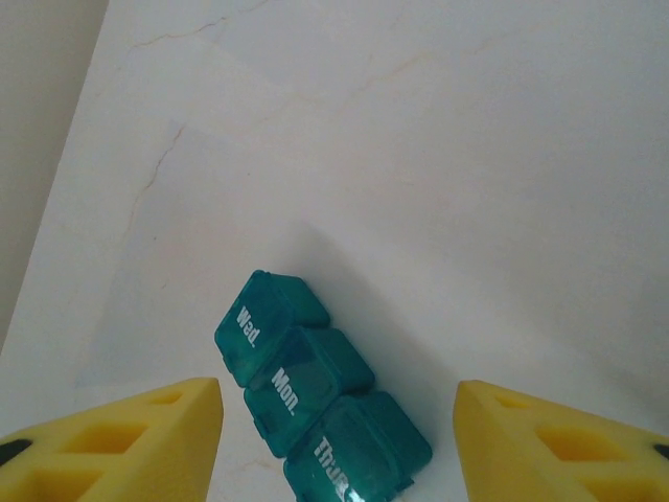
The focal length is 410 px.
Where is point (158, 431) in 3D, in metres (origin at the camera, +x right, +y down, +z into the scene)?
(-0.029, 0.030, 0.067)

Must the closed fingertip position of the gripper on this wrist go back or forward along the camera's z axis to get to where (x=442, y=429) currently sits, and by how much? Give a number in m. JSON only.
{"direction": "forward", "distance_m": 0.031}

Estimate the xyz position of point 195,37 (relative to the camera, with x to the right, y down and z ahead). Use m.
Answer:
(-0.087, -0.136, 0.259)

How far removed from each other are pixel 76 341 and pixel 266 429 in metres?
0.24

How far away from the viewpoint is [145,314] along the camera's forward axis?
250mm

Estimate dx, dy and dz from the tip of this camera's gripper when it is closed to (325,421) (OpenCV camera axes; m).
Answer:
(-0.003, 0.018, 0.029)

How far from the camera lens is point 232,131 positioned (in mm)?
218

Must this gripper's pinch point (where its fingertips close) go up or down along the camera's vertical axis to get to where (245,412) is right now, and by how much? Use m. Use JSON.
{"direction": "down", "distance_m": 0.038}

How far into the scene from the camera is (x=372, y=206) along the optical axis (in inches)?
6.03

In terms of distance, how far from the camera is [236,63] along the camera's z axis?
0.23m

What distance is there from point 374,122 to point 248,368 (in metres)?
0.10

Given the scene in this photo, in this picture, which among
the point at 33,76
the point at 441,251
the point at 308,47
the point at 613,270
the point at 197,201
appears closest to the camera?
the point at 613,270

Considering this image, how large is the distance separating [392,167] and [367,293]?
0.153ft

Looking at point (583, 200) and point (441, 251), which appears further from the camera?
point (441, 251)

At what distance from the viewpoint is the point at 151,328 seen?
0.24m

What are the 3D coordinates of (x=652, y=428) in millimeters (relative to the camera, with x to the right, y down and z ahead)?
(74, 41, 94)

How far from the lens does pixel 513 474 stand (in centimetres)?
6.5

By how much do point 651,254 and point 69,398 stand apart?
0.36 m

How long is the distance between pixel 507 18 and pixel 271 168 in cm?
11.2

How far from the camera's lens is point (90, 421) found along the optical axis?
71 mm

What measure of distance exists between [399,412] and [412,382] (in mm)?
10

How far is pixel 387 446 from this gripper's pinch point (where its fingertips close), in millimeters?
30

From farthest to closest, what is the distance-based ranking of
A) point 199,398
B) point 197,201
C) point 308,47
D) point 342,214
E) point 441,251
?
point 197,201 > point 308,47 > point 342,214 > point 441,251 > point 199,398

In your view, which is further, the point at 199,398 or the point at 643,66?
the point at 643,66

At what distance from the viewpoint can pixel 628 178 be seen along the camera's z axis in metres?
0.10

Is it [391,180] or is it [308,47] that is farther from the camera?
[308,47]

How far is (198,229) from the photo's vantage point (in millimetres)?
226
